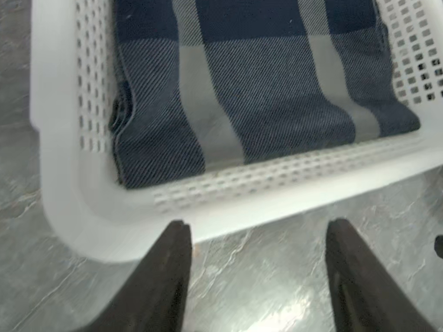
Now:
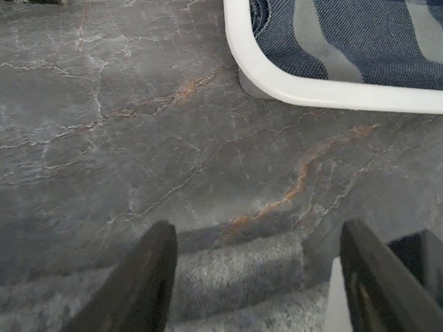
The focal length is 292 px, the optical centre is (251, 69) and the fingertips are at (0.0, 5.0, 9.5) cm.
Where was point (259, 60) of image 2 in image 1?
[81, 225]
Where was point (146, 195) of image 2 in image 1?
[14, 309]
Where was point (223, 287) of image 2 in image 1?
out of view
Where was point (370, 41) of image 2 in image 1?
[268, 88]
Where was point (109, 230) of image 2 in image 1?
out of view
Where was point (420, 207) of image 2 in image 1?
[315, 239]
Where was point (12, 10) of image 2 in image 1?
out of view
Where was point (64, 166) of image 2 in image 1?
out of view
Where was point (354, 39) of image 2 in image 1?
[249, 90]
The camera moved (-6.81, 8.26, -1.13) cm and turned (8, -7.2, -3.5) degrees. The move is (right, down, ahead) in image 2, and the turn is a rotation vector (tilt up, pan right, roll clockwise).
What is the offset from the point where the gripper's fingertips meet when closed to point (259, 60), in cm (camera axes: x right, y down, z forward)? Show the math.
Match in image 1: (81, 225)
Lens distortion: small
Without the rotation = (81, 225) rotated by (-8, 7.2, 3.5) degrees = (105, 259)
Parallax in y = 259 - 60 = 199 px
Pixels from centre = 259 - 69 = 190 px
Depth = (focal length * move down - pixels from centre * move ahead) / parallax = (292 * 8.26 - 190 * (-1.13)) / 199 = (2411.92 - (-214.7)) / 199 = 2626.62 / 199 = 13.2 cm
Right of the camera = (x - centre x) * depth / focal length = (259 - 251) * 13.2 / 292 = 0.4 cm
Down from the camera = (y - centre y) * depth / focal length = (60 - 69) * 13.2 / 292 = -0.4 cm
Offset = (right, down, depth) - fingertips = (0.4, -0.4, 13.2) - (0.0, 5.0, 9.5) = (0.4, -5.4, 3.7) cm
Would the fingertips close on that exact spot? no
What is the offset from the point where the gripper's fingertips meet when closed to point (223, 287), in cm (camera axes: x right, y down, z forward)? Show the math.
Match in image 1: out of view, so can't triangulate
Depth by eye ≈ 18.9 cm
Right of the camera ≈ -1.9 cm
Down from the camera ≈ 13.2 cm
Offset = (right, down, depth) - fingertips = (-1.9, 13.2, 18.9) - (0.0, 5.0, 9.5) = (-1.9, 8.2, 9.4) cm
Would the fingertips close on that exact spot? no
